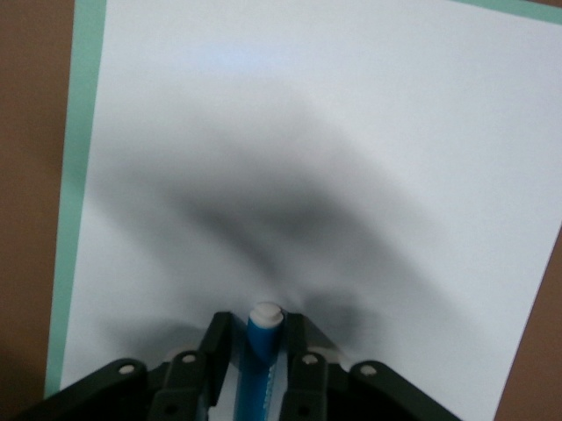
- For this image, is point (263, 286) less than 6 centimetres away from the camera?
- no
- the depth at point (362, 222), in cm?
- roughly 15.0 centimetres
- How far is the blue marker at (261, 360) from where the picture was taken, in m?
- roughly 0.148 metres
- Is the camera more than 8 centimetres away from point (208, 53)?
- yes
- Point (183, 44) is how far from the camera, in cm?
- roughly 13.8 centimetres
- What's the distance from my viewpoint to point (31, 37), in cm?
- roughly 13.9 centimetres
